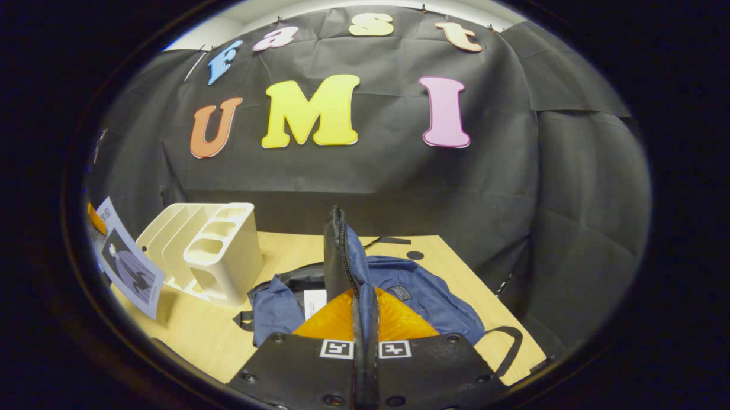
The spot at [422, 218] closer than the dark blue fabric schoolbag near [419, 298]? no
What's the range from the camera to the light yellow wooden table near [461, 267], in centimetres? 49.5
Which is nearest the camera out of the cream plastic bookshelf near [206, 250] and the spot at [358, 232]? cream plastic bookshelf near [206, 250]
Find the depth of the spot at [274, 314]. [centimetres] 26.1
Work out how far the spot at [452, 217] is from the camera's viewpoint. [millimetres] 658
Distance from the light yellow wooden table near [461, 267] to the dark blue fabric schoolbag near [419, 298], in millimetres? 248
